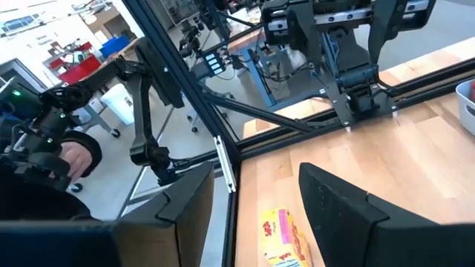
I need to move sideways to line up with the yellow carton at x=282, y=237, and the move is 2.1 inches to the right.
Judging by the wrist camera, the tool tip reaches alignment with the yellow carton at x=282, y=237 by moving down.
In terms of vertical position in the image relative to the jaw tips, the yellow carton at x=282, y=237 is further down.
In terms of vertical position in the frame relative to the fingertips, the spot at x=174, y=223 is further down.
